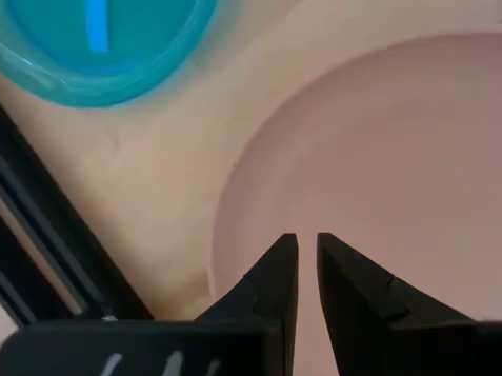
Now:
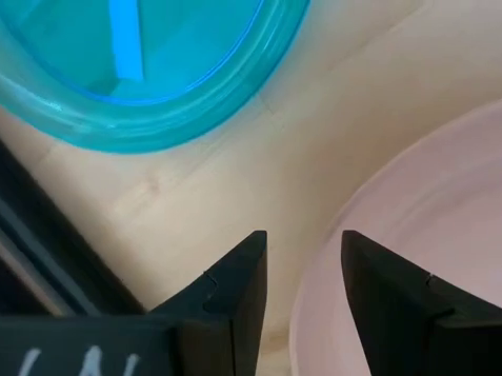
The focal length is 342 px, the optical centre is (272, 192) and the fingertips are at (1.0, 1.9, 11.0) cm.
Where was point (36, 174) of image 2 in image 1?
[25, 132]
